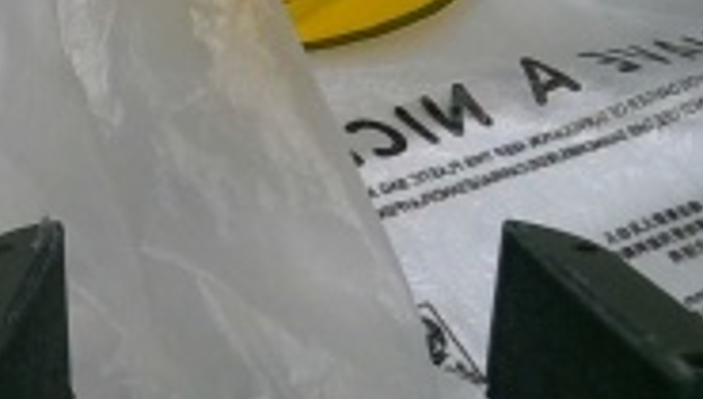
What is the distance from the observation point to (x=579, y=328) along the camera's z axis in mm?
86

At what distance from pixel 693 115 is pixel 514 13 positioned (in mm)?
56

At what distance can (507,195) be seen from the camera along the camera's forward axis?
213 mm

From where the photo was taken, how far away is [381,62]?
0.235 m

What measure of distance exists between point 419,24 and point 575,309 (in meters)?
0.171

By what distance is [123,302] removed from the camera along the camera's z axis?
163 mm

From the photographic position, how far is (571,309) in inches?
3.44

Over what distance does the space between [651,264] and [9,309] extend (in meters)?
0.166

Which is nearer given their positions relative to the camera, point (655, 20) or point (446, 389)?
point (446, 389)

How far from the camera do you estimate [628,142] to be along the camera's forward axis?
23.3 cm

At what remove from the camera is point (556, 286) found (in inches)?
3.54

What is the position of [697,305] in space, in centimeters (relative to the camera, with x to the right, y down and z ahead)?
(7.6, 2.4, 20.1)

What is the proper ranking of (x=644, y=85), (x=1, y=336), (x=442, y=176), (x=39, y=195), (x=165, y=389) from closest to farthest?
1. (x=1, y=336)
2. (x=165, y=389)
3. (x=39, y=195)
4. (x=442, y=176)
5. (x=644, y=85)

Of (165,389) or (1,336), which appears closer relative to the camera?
(1,336)

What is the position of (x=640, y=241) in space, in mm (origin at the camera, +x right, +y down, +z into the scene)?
(67, 10, 211)

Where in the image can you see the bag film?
(188, 161)

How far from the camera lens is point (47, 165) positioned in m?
0.179

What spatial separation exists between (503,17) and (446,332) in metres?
0.111
